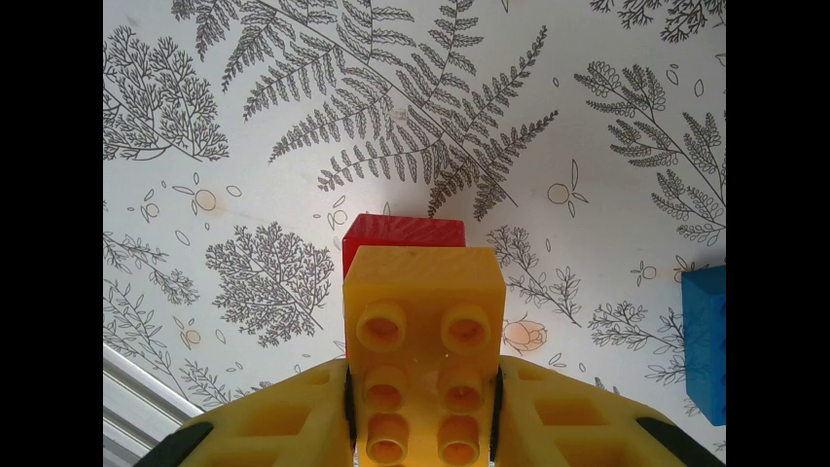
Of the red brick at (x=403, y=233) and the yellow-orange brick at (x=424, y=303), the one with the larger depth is the red brick.
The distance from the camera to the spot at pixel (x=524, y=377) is 3 in.
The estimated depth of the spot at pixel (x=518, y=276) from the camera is 6 in.
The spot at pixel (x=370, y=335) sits 3 in from the camera.
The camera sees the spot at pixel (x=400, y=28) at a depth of 5 in.
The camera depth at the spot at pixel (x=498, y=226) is 6 in.
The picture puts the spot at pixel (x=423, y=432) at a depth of 3 in.
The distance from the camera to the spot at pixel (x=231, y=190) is 6 in.
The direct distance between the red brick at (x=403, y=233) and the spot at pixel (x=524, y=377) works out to 2 in.
